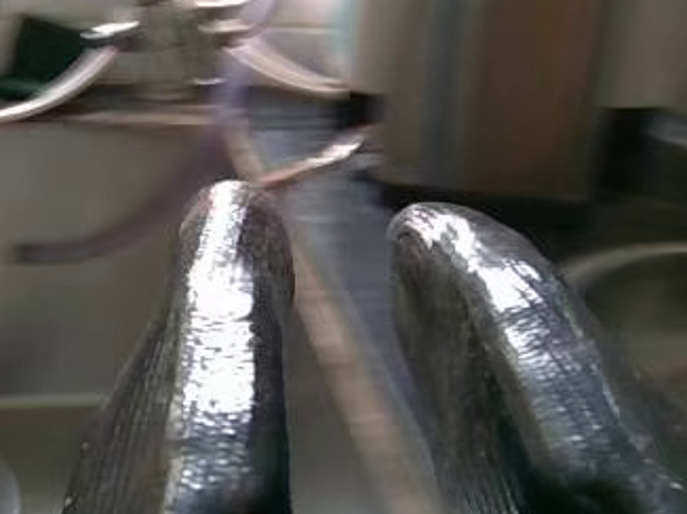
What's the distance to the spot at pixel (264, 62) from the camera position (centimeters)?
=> 54.1cm
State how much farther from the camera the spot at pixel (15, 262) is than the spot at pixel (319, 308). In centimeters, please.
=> 25.2cm
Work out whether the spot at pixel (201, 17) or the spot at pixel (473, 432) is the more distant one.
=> the spot at pixel (201, 17)
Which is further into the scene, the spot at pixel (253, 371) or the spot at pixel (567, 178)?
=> the spot at pixel (567, 178)
